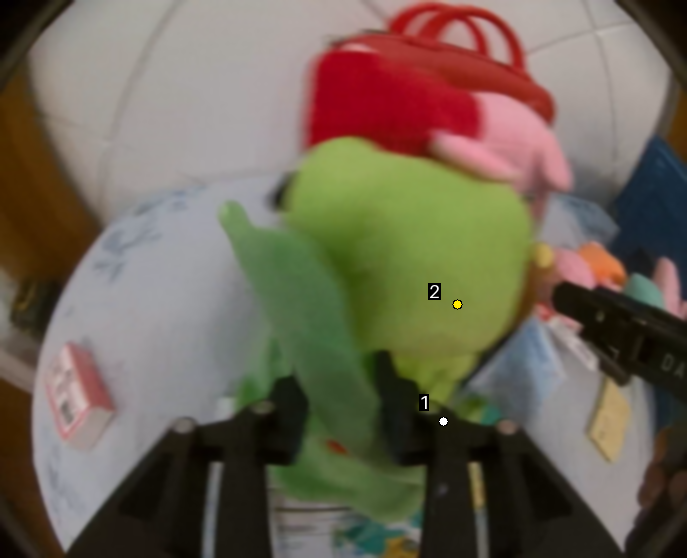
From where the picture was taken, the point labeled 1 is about 2.8 in away.
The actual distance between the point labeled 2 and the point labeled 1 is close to 1.9 in.
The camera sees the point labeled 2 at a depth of 3.9 in.
